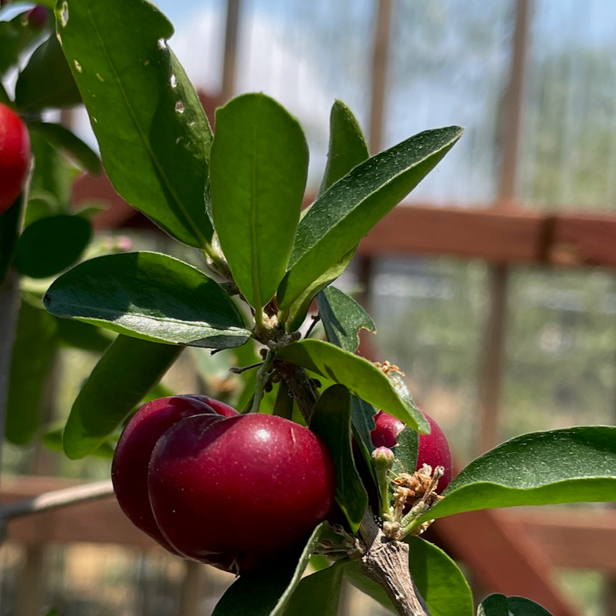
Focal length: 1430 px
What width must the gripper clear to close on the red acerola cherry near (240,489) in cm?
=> 2.0 cm
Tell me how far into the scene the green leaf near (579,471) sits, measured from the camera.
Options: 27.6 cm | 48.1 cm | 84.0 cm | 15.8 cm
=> 15.8 cm
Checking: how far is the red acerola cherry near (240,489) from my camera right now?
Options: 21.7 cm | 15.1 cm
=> 15.1 cm
